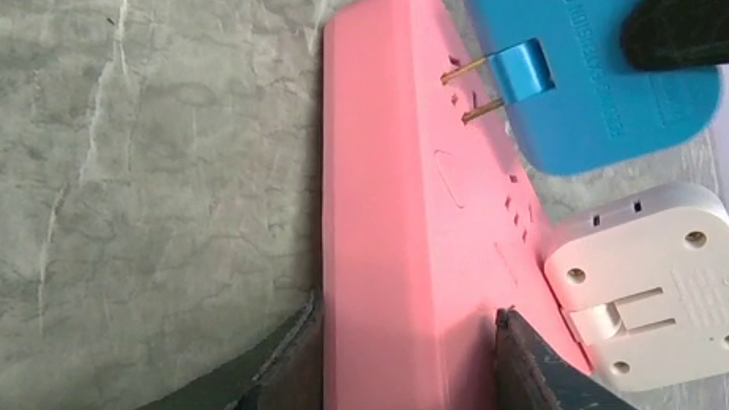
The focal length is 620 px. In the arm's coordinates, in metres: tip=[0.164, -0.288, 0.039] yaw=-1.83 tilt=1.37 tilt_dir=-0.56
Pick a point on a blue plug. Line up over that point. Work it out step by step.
Blue plug: at (592, 21)
Where the gripper would land: (415, 318)
Offset right in the image ~ 0.007 m
Offset up in the image ~ 0.070 m
Image right, in the arm's axes = (cos(yaw), sin(yaw)) = (cos(-1.83), sin(-1.83)) = (-0.256, -0.967)
Image up, in the arm's axes = (-sin(yaw), cos(yaw)) = (0.967, -0.256)
Move = offset right * image right + offset up * image up = 0.007 * (-0.256, -0.967) + 0.070 * (0.967, -0.256) = (0.066, -0.025) m
Target = tip + move = (0.164, -0.288) + (0.066, -0.025) = (0.230, -0.313) m
Length of the move = sqrt(0.066**2 + (-0.025)**2) = 0.071 m
Lined up before moving (within 0.02 m)? 0.071 >= 0.02, so no
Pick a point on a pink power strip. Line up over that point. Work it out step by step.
Pink power strip: at (411, 257)
Where the gripper would land: (415, 318)
Offset right in the image ~ -0.017 m
Offset up in the image ~ 0.009 m
Image right, in the arm's axes = (cos(yaw), sin(yaw)) = (cos(-1.83), sin(-1.83)) = (-0.256, -0.967)
Image up, in the arm's axes = (-sin(yaw), cos(yaw)) = (0.967, -0.256)
Move = offset right * image right + offset up * image up = -0.017 * (-0.256, -0.967) + 0.009 * (0.967, -0.256) = (0.013, 0.014) m
Target = tip + move = (0.164, -0.288) + (0.013, 0.014) = (0.177, -0.274) m
Length of the move = sqrt(0.013**2 + 0.014**2) = 0.019 m
Lined up before moving (within 0.02 m)? 0.019 < 0.02, so yes
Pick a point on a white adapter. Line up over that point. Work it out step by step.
White adapter: at (655, 281)
Where the gripper would land: (415, 318)
Offset right in the image ~ 0.073 m
Offset up in the image ~ 0.020 m
Image right, in the arm's axes = (cos(yaw), sin(yaw)) = (cos(-1.83), sin(-1.83)) = (-0.256, -0.967)
Image up, in the arm's axes = (-sin(yaw), cos(yaw)) = (0.967, -0.256)
Move = offset right * image right + offset up * image up = 0.073 * (-0.256, -0.967) + 0.020 * (0.967, -0.256) = (0.001, -0.076) m
Target = tip + move = (0.164, -0.288) + (0.001, -0.076) = (0.165, -0.364) m
Length of the move = sqrt(0.001**2 + (-0.076)**2) = 0.076 m
Lined up before moving (within 0.02 m)? 0.076 >= 0.02, so no
